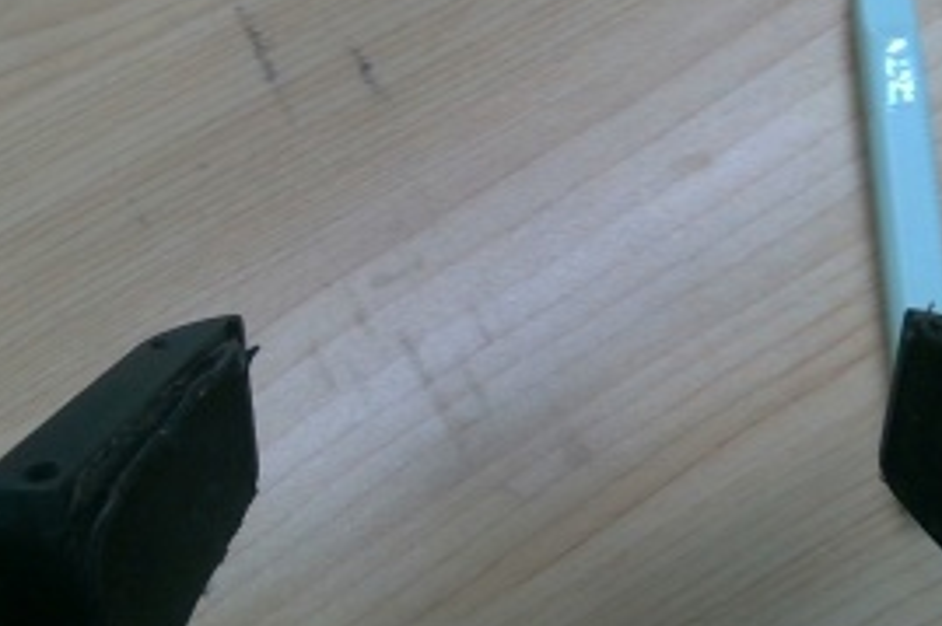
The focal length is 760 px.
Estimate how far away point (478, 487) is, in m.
0.160
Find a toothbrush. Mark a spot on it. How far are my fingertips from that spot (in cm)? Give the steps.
Where the fingertips would meet: at (555, 358), depth ≈ 11.4 cm
Toothbrush: at (891, 50), depth ≈ 16.4 cm
Forward = object depth - fingertip depth = 16.4 - 11.4 = 5.0 cm
Right of the fingertips ≈ 7.7 cm
Down from the fingertips ≈ -6.3 cm
Total distance = √(forward² + right² + down²) = √(5.0² + 7.7² + (-6.3)²) = 11.1 cm
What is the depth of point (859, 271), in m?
0.160
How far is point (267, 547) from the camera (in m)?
0.163
